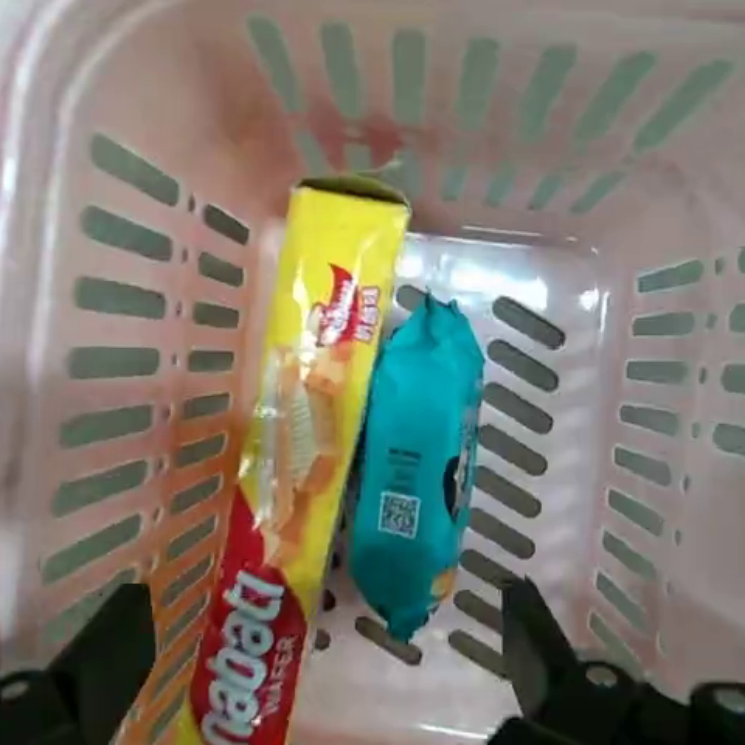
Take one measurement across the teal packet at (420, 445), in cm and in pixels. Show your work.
True size ≈ 12.1 cm
Edge pixels: (395, 637), (439, 303)
Apparent size = sqrt((439 - 395)^2 + (637 - 303)^2) = 337 px
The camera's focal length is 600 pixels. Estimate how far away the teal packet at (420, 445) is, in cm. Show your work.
Distance from the camera = focal length * true size / apparent size = 600 * 12.1 / 337 = 21.5 cm
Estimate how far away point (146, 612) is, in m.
0.138
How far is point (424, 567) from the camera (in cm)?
21.1
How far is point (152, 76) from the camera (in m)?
0.139
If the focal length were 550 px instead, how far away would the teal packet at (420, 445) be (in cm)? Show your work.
Distance from the camera = focal length * true size / apparent size = 550 * 12.1 / 337 = 19.7 cm
